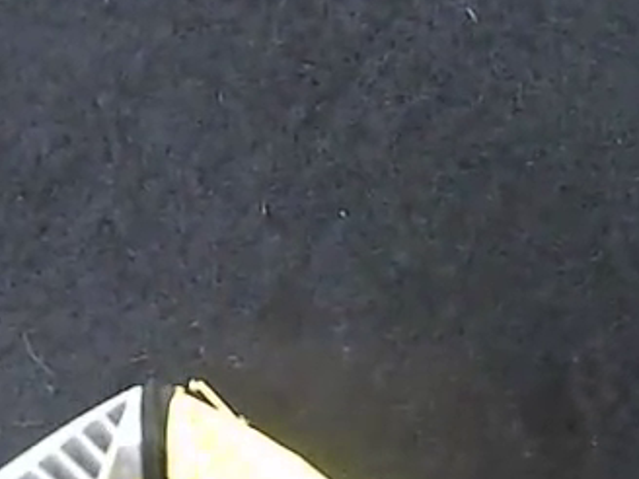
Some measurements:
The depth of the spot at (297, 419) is 16cm.
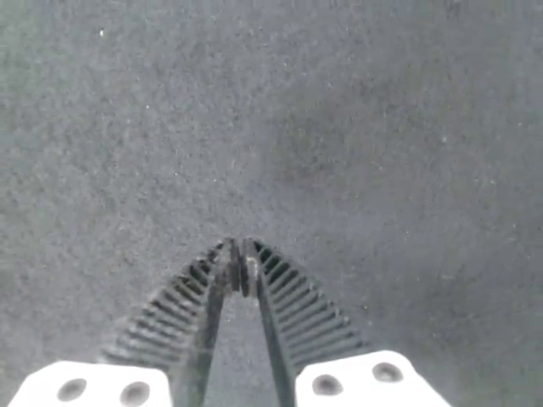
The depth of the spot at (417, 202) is 16cm.
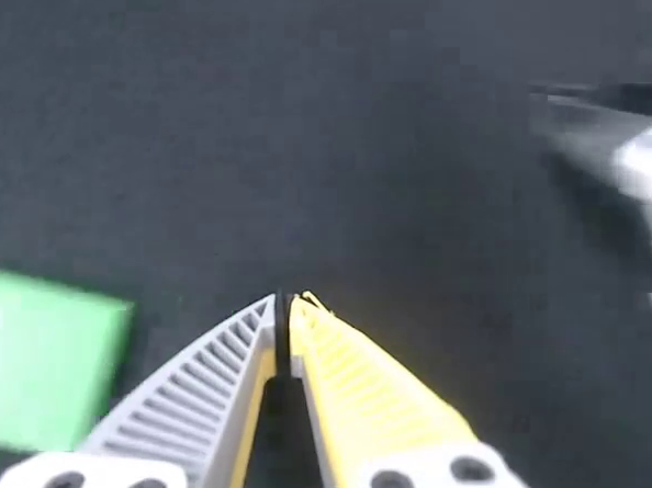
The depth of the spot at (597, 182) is 15cm.
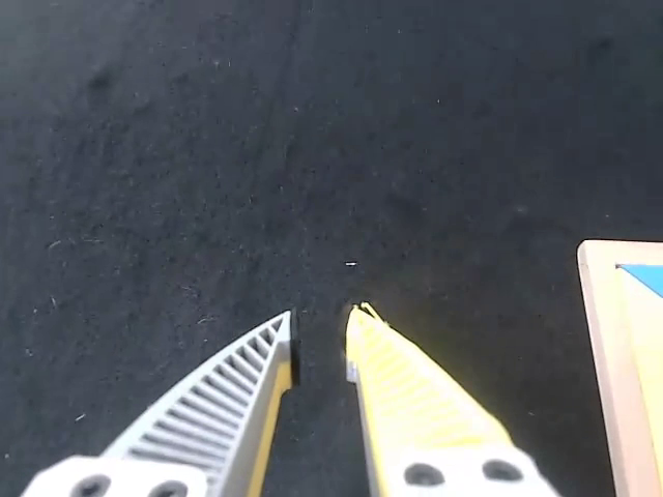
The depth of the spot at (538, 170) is 20cm.
